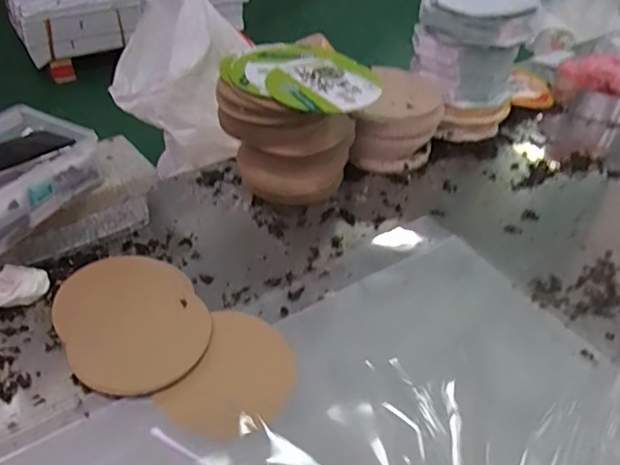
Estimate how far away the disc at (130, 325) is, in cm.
59.3
